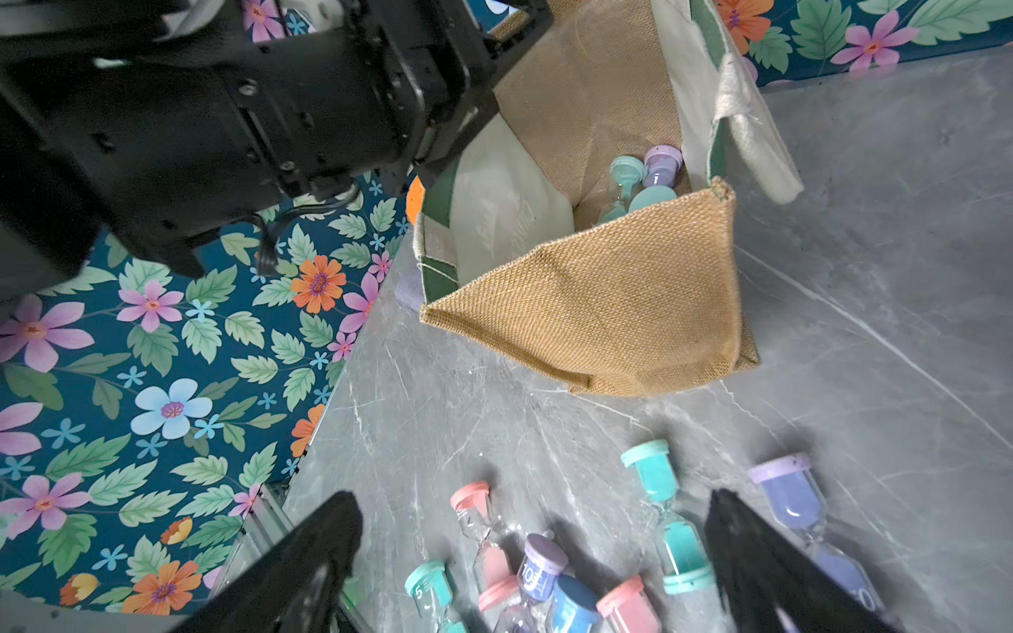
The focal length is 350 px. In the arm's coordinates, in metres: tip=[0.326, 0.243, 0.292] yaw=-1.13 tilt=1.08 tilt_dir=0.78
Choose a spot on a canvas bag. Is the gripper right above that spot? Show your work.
Canvas bag: at (617, 308)
Where the gripper would land: (693, 523)
Gap right in the image ≈ 0.003 m
Gap up in the image ≈ 0.114 m
Image right, in the arm's axes = (cos(yaw), sin(yaw)) = (cos(-1.13), sin(-1.13)) = (0.427, -0.904)
Image up, in the arm's axes = (-sin(yaw), cos(yaw)) = (0.904, 0.427)
Move = gap right × image right + gap up × image up = 0.003 × (0.427, -0.904) + 0.114 × (0.904, 0.427) = (0.104, 0.046) m
Goal = tip + move = (0.326, 0.243) + (0.104, 0.046) = (0.430, 0.289) m
Distance to move = √(0.104² + 0.046²) = 0.114 m
Lined up (within 0.02 m)? 0.114 ≥ 0.02, so no
